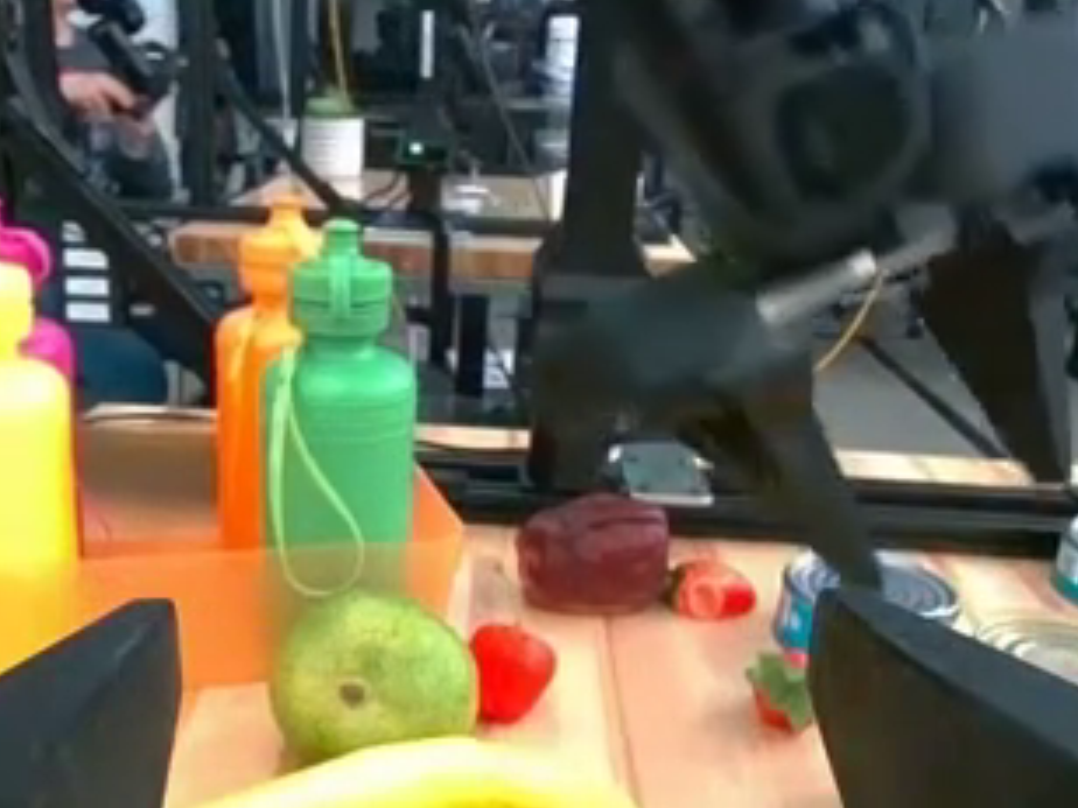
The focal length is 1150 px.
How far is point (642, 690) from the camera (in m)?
0.522
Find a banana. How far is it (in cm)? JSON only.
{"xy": [446, 788], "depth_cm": 39.8}
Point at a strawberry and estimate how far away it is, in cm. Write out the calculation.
Location: (516, 662)
Edges: (508, 624), (522, 714)
Apparent size = √((522 − 508)² + (714 − 624)²) = 91 px
Real size ≈ 3.9 cm
Depth = focal length × real size ÷ apparent size = 1150 × 3.9 ÷ 91 = 49.3 cm
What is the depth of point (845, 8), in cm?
28.6
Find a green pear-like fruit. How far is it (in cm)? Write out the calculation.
Location: (369, 666)
Edges: (272, 688), (468, 651)
Apparent size = √((468 − 272)² + (688 − 651)²) = 199 px
Real size ≈ 7.6 cm
Depth = focal length × real size ÷ apparent size = 1150 × 7.6 ÷ 199 = 43.9 cm
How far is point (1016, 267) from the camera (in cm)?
31.5
